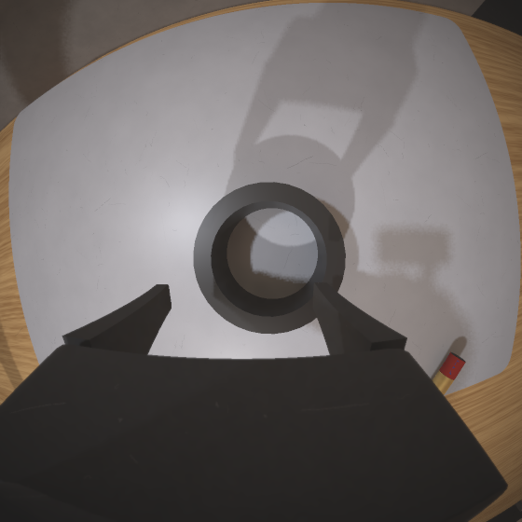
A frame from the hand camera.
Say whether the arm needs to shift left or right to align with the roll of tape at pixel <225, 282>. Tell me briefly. Left, that's it.
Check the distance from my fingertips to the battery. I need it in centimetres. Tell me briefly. About 22.3 centimeters.
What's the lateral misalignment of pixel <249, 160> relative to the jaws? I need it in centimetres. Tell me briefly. 0.2 centimeters right to line up with pixel <249, 160>.
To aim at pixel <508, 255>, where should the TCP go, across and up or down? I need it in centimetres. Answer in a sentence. Move 27.8 centimeters right and 0.7 centimeters up to align with pixel <508, 255>.
